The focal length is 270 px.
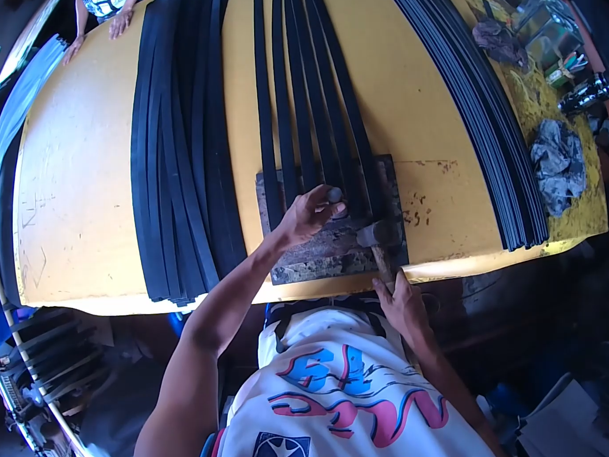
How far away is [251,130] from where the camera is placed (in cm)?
60.0

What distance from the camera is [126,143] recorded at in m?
0.622

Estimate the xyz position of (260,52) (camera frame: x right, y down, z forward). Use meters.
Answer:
(-0.130, -0.475, 0.616)

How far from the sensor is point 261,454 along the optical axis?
0.551ft

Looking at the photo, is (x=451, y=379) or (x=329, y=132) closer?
(x=451, y=379)

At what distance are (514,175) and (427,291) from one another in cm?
85.8

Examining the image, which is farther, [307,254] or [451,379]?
[307,254]

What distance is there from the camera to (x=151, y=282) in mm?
586

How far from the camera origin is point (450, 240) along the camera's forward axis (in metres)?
0.555

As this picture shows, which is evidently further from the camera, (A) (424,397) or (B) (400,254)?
(B) (400,254)

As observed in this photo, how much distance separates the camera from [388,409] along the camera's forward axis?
9.45 inches

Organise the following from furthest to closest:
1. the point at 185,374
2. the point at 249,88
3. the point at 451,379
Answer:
the point at 249,88, the point at 451,379, the point at 185,374

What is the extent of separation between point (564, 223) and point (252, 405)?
87.3 cm

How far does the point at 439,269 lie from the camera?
0.563 metres

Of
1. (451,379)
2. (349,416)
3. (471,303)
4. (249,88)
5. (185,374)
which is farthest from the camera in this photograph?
(471,303)

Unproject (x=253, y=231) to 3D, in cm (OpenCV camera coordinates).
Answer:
(-11.3, 0.5, 59.5)

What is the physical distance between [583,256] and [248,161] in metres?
1.955

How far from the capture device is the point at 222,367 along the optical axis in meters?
1.098

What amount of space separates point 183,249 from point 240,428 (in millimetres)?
465

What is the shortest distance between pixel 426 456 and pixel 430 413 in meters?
0.061

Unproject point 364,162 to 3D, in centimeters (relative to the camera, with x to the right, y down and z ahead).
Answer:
(12.5, -14.2, 55.6)

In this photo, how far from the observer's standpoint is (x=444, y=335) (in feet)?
4.073

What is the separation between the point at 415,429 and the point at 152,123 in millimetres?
806
